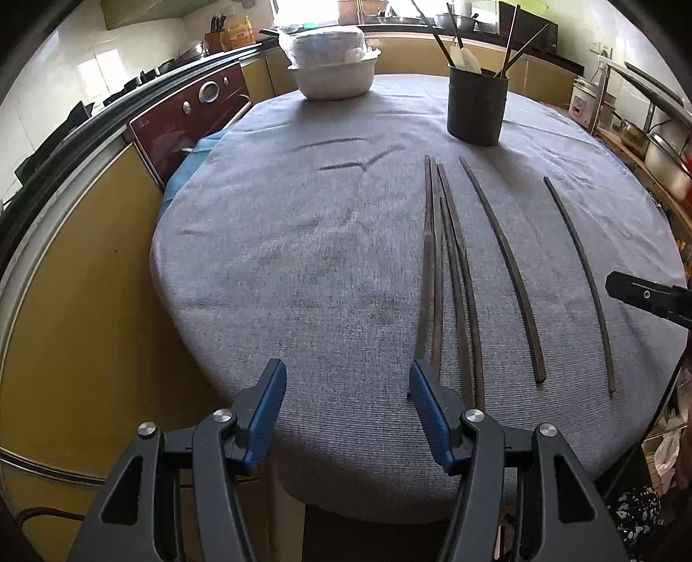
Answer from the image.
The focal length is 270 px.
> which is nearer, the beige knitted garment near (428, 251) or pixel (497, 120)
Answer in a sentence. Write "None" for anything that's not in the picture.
None
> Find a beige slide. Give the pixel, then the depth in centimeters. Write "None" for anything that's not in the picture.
None
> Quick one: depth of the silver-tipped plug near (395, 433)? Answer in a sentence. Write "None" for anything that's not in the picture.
None
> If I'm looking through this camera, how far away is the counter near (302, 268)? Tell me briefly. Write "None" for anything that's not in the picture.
19.1 centimetres from the camera.
